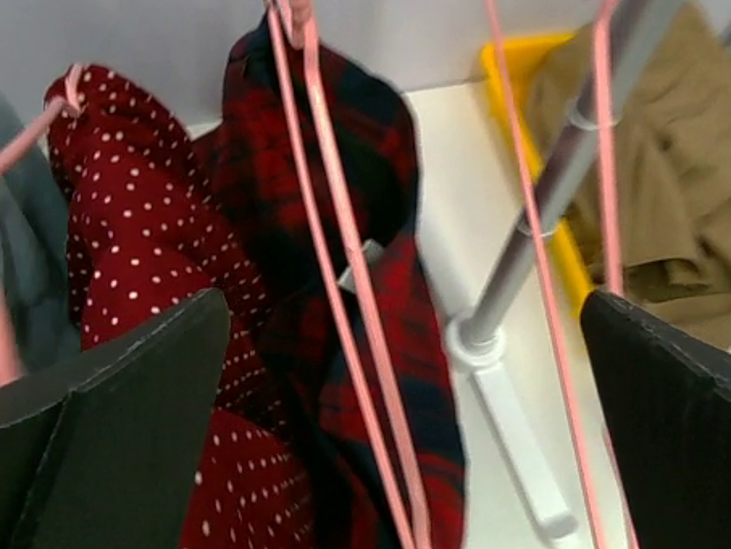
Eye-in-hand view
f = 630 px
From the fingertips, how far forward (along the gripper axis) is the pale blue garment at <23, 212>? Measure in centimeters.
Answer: Estimated 15.2 centimeters.
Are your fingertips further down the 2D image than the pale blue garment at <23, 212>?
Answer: Yes.
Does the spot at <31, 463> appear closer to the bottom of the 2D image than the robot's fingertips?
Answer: Yes.
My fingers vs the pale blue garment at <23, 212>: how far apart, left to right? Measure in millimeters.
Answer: Probably 223 millimeters left.
